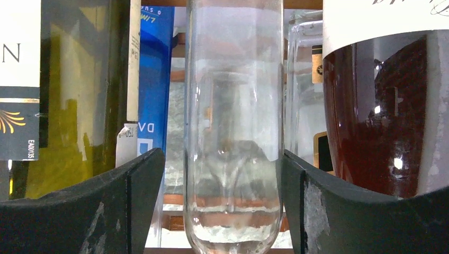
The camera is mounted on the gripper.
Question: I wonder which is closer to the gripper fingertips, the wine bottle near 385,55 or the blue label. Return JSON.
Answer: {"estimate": "wine bottle"}

